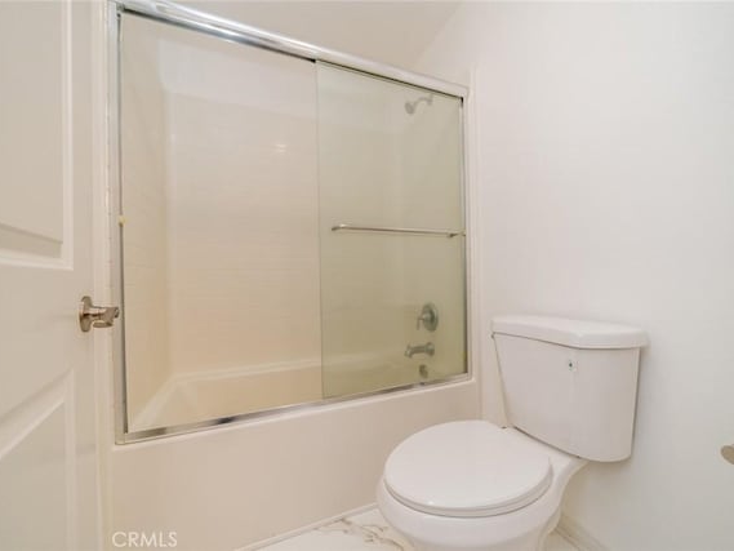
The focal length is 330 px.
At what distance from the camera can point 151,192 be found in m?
1.42

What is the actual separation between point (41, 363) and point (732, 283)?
1261 millimetres

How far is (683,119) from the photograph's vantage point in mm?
798

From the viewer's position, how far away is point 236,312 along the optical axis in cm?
184

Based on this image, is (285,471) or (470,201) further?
(470,201)

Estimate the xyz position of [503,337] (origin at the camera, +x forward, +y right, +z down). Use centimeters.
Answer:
(107, 43, 20)

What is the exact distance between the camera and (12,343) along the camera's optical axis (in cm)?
37

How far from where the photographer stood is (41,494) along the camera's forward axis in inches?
17.5

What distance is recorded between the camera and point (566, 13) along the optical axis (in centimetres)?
105

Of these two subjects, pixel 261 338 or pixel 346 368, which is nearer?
pixel 346 368

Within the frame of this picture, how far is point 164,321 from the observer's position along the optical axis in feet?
5.14

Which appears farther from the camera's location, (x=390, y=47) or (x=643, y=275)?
(x=390, y=47)

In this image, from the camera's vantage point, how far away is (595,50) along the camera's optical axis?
976 millimetres

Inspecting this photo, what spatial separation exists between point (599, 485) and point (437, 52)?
190 cm

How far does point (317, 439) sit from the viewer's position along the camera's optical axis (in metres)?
1.13

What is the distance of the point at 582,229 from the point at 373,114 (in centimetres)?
92

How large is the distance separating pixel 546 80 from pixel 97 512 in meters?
1.76

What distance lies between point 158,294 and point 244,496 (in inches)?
36.7

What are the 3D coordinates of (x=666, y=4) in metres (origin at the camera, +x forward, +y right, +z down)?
(0.81, 0.72, -0.65)

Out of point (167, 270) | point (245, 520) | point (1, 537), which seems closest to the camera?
point (1, 537)

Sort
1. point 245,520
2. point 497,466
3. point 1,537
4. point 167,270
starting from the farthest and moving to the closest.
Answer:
1. point 167,270
2. point 245,520
3. point 497,466
4. point 1,537

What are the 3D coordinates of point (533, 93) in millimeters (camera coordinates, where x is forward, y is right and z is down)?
(1178, 579, -635)

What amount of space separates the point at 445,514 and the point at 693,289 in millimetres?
757
